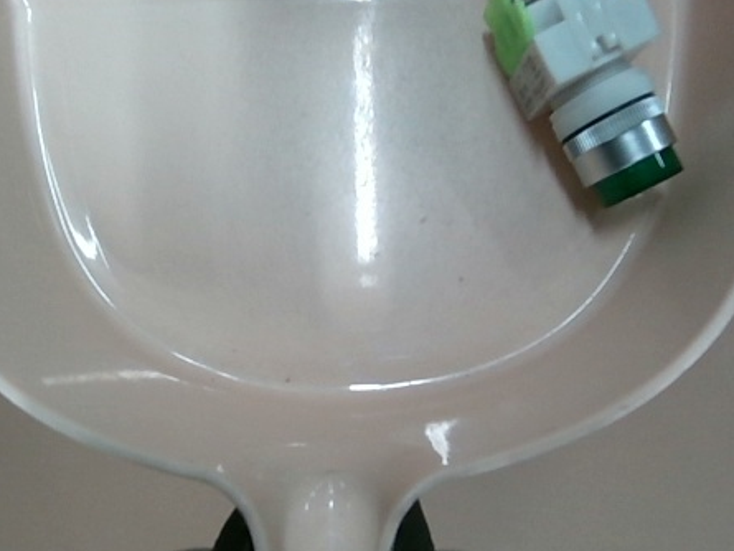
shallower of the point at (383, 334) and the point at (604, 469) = the point at (383, 334)
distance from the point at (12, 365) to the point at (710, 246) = 18.4 centimeters
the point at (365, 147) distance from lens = 20.6 centimeters
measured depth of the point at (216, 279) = 20.5 centimeters
